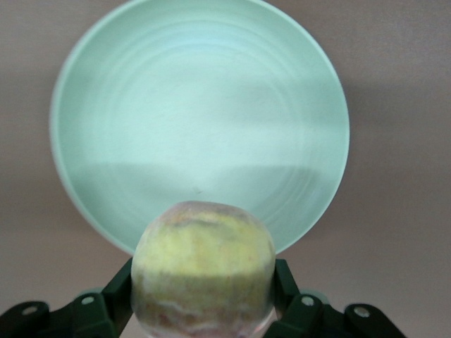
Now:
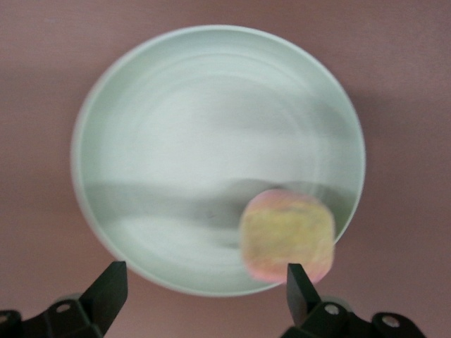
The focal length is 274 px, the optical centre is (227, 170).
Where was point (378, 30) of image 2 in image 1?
out of view
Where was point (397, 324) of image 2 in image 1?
on the gripper
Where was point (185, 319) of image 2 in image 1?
hidden
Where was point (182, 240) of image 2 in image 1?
hidden
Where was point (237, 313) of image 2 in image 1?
hidden
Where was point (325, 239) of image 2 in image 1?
moved
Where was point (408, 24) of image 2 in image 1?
out of view
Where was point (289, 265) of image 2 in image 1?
on the gripper
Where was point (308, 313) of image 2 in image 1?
on the gripper
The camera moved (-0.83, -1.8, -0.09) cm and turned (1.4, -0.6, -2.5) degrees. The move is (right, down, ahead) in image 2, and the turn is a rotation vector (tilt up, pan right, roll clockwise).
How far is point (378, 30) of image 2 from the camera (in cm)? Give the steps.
Match in image 1: out of view, so can't triangulate
Depth: about 19.9 cm
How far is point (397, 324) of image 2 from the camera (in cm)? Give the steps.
Match in image 1: it moves with the camera, so can't triangulate
Depth: about 9.3 cm
